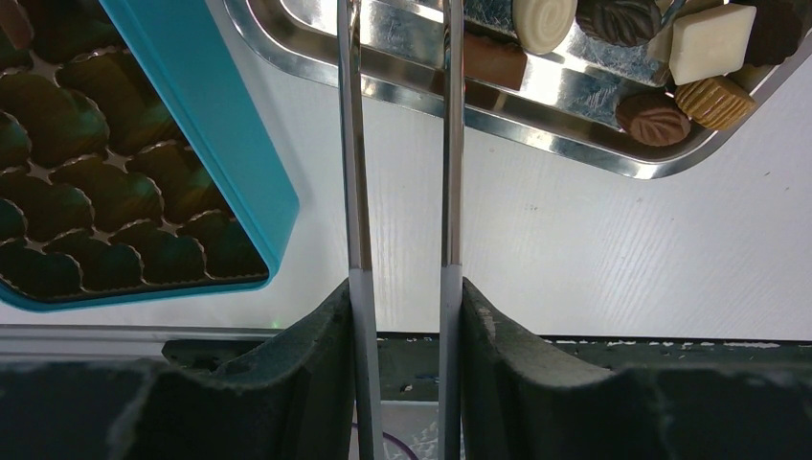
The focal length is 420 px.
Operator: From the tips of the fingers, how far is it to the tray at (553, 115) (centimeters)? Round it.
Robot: 13 centimeters
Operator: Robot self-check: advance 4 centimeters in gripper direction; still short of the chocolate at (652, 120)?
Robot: yes
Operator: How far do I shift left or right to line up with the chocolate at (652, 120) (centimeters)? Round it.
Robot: 12 centimeters to the right
